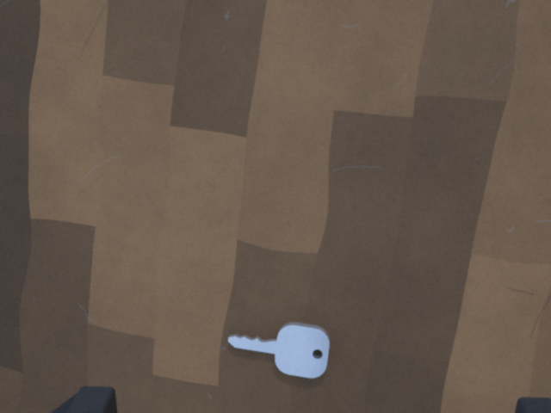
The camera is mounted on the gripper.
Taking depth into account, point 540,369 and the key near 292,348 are 9.6 cm apart.
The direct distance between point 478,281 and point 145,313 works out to 13.6 cm.
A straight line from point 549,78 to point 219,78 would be 12.1 cm long.
